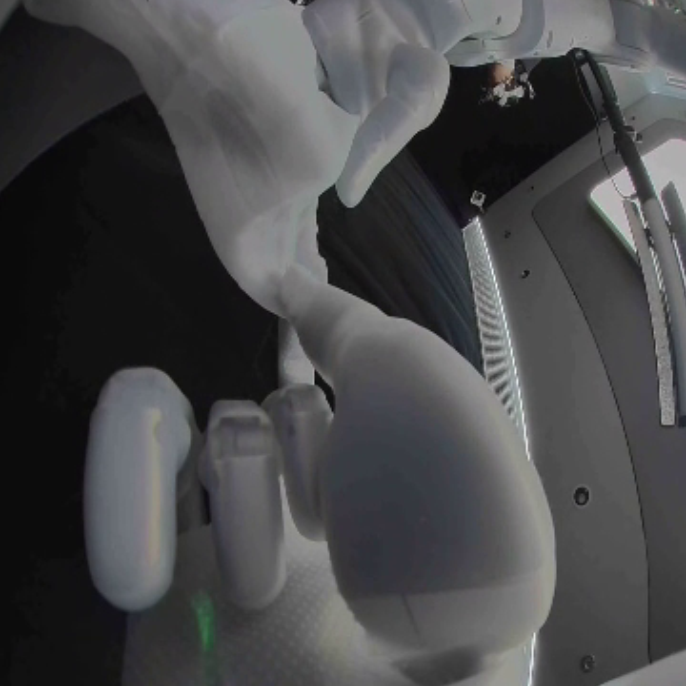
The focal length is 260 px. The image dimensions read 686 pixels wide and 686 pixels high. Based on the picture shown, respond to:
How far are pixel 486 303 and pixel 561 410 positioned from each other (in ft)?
3.025

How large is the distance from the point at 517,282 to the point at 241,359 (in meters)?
1.952

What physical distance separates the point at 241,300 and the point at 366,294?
1.606ft

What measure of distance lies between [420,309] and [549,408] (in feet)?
2.692

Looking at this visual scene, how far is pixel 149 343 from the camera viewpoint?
0.381 metres

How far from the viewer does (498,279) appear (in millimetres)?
1871

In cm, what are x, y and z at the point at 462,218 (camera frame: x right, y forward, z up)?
(133.6, 262.9, 115.6)

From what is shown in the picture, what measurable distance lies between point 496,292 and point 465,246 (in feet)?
2.423

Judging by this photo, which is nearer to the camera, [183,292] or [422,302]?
[183,292]

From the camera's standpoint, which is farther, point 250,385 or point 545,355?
point 545,355

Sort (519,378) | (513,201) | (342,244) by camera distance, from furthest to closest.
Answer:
(513,201) > (519,378) > (342,244)

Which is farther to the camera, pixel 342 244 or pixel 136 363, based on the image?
pixel 342 244

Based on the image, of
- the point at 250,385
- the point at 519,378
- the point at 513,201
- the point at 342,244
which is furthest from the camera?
the point at 513,201

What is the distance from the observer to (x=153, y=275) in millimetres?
424

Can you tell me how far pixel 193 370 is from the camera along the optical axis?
426mm

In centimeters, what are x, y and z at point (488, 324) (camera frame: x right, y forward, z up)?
(102.7, 164.6, 12.0)

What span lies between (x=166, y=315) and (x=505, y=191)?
3.038 m

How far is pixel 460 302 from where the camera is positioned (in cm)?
163.9

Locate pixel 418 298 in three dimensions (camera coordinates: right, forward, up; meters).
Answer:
(0.363, 1.209, 0.177)

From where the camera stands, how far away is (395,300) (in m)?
1.049

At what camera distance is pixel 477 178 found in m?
2.328

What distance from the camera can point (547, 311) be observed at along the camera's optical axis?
132.6cm

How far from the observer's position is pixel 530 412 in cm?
115.2
